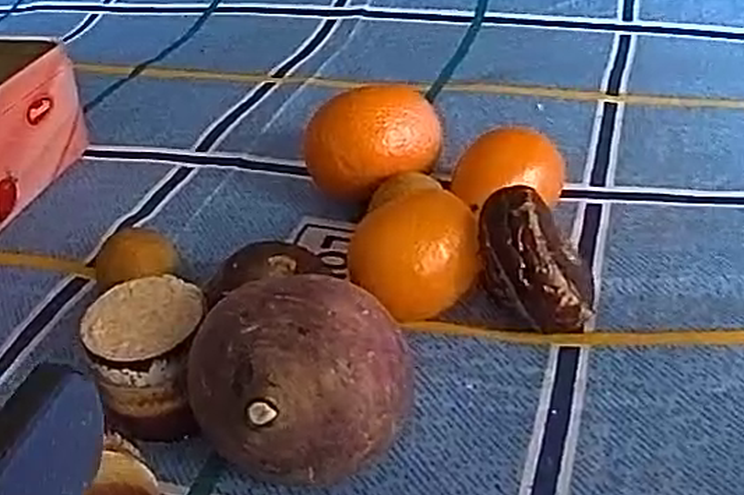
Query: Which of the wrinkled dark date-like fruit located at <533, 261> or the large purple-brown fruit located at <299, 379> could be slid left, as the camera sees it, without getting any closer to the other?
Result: the large purple-brown fruit
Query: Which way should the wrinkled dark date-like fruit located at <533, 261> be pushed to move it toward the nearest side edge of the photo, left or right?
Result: right
